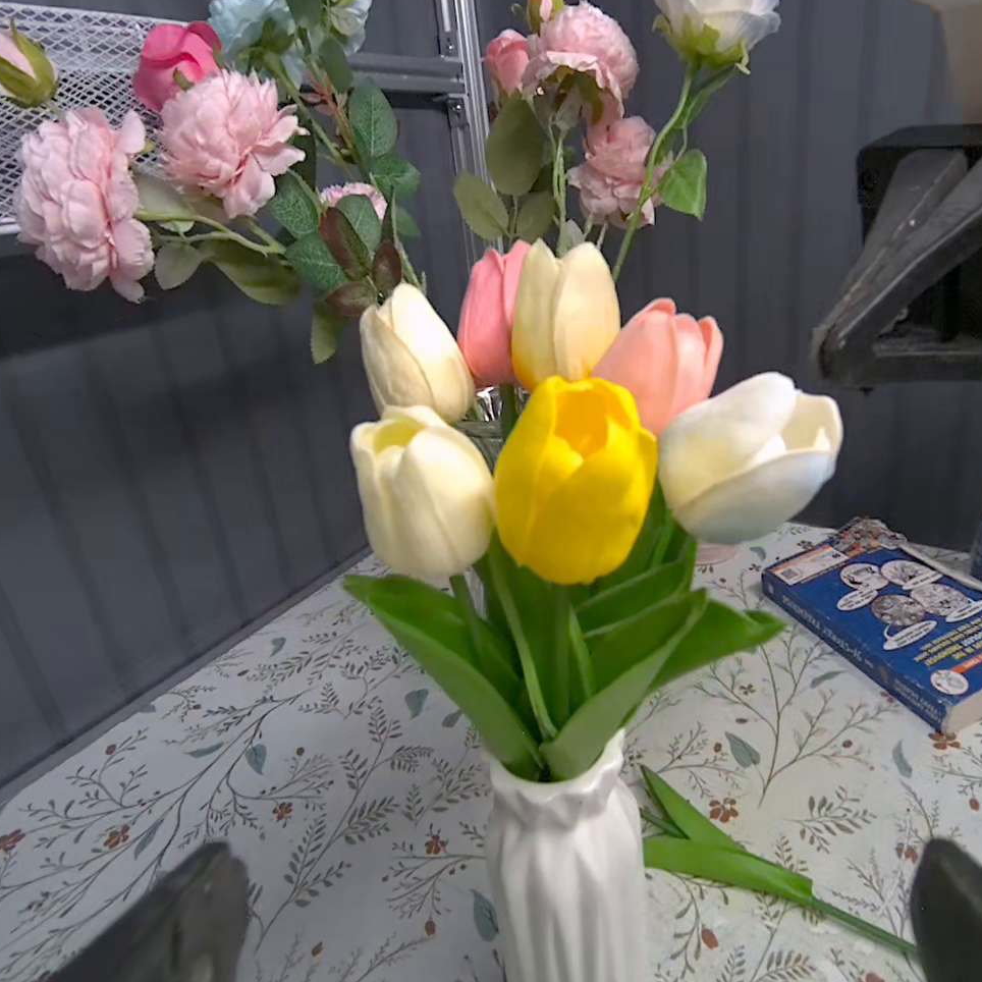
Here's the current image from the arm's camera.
**Question:** how far forward must the claw go to be level with the yellow tulip near [582, 453]
**Answer:** Approximately 6.1 centimetres.

**Question:** Forward gap along the approach axis between gripper tips and the pink tulip near [493, 275]?
**Answer:** Approximately 17.3 centimetres.

**Question:** The white ceramic vase — how far ahead of the fingertips along the approach axis?
**Answer:** Approximately 9.2 centimetres.

